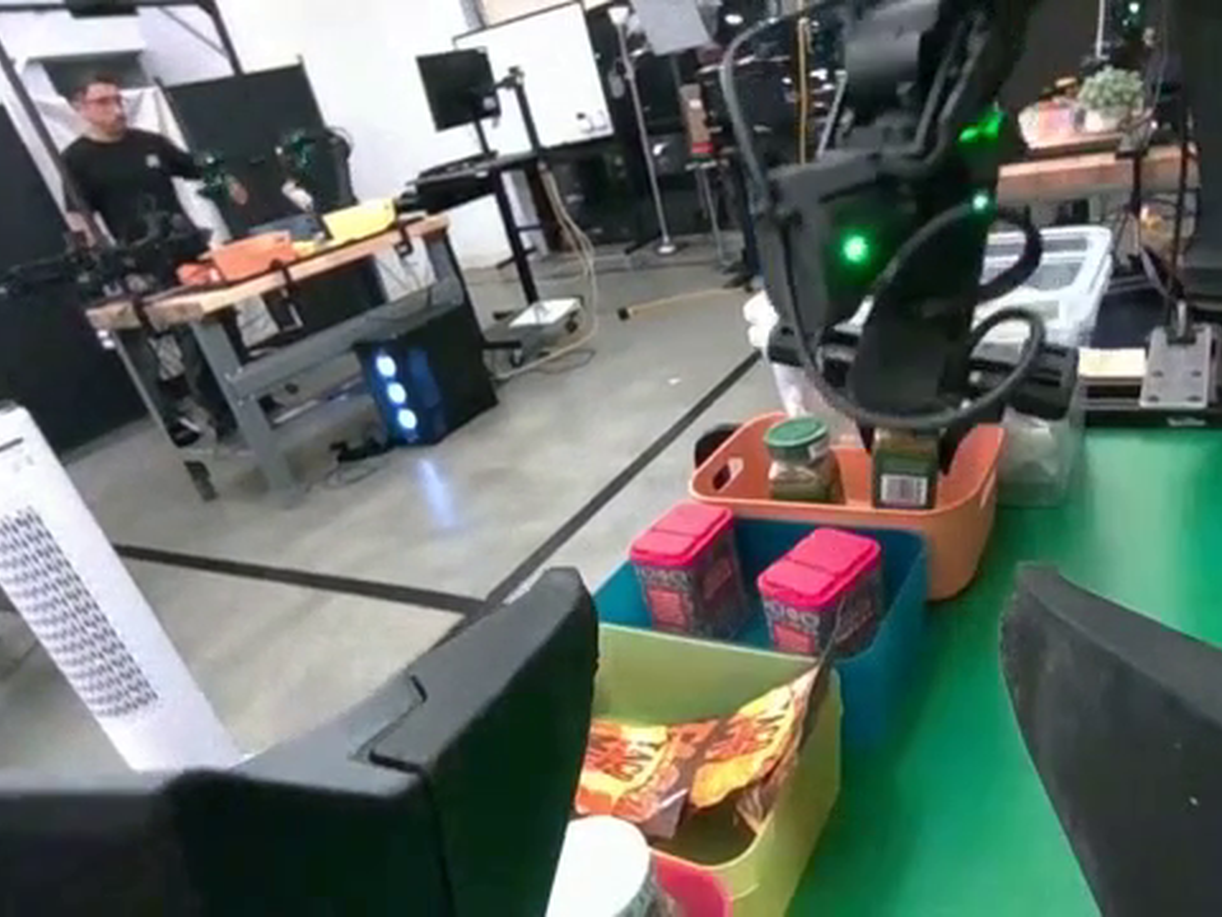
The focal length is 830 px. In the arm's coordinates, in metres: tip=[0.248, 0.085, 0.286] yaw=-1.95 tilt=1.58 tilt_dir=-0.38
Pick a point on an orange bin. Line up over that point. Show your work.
Orange bin: pixel (966, 526)
Where the gripper would land: below the image
Offset right in the image ≈ 0.112 m
Offset up in the image ≈ 0.378 m
Image right, in the arm's axes = (cos(yaw), sin(yaw)) = (cos(-1.95), sin(-1.95)) = (-0.370, -0.929)
Image up, in the arm's axes = (-sin(yaw), cos(yaw)) = (0.929, -0.370)
Move = offset right × image right + offset up × image up = 0.112 × (-0.370, -0.929) + 0.378 × (0.929, -0.370) = (0.310, -0.244) m
Target = tip + move = (0.248, 0.085) + (0.310, -0.244) = (0.558, -0.159) m
Length of the move = √(0.310² + (-0.244)²) = 0.395 m
Lined up before moving (within 0.02 m)? 0.395 ≥ 0.02, so no
